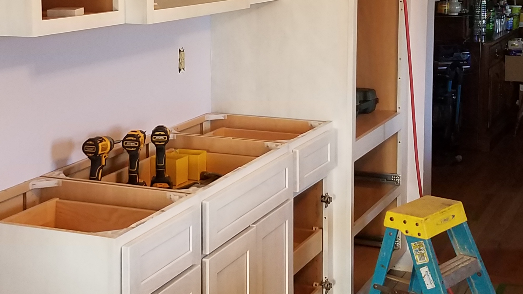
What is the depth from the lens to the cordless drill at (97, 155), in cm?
303.3
